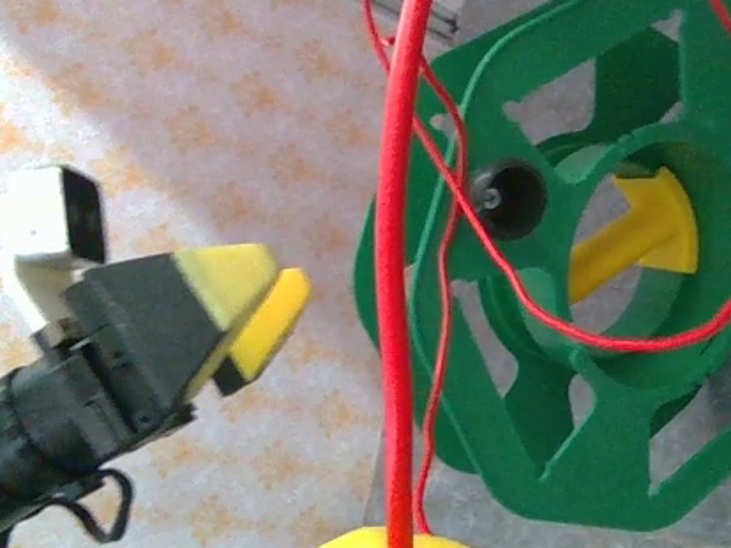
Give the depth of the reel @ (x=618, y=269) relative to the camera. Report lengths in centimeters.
Roughly 36.4 cm

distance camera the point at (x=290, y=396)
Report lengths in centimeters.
Roughly 83.7 cm

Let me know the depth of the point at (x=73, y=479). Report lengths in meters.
Roughly 0.302 m

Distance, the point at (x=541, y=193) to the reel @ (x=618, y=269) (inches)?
Roughly 5.2 in

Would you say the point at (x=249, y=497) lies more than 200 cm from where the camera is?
No

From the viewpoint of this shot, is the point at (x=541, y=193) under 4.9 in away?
No

